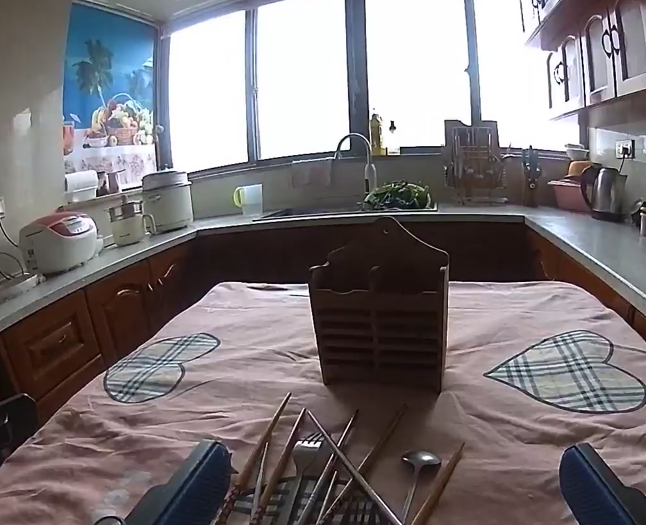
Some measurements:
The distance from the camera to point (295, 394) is 43.9 centimeters.
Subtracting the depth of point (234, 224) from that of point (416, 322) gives -136.2 centimeters.
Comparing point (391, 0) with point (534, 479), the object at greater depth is point (391, 0).
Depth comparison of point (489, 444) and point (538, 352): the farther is point (538, 352).
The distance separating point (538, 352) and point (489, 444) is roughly 20.9 centimeters.
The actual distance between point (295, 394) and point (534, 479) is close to 27.9 centimeters.
